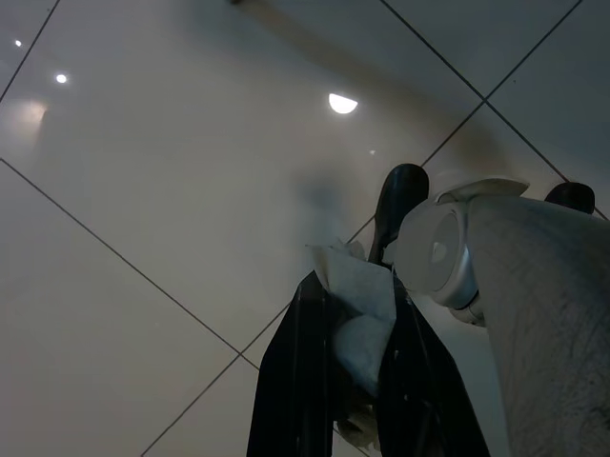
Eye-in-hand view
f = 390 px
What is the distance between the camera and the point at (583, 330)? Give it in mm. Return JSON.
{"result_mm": 130}
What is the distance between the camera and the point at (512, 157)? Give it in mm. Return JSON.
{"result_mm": 593}
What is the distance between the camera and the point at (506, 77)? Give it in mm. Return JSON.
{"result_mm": 574}
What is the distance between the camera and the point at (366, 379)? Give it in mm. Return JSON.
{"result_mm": 72}
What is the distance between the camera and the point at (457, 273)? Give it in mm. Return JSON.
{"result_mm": 238}
